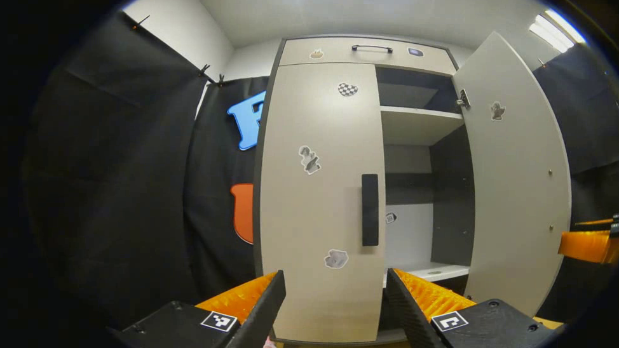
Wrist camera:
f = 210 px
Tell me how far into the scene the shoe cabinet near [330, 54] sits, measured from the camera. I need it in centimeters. The camera is 42.6 centimeters from the shoe cabinet near [330, 54].
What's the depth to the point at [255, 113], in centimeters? 92.1 centimeters from the camera.
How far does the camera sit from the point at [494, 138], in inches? It's 10.4 inches away.
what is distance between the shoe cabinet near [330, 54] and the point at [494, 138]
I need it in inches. Somewhere around 16.9 inches.
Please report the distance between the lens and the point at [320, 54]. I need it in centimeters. Maybe 43.0 centimeters.
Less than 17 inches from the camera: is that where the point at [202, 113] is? No.
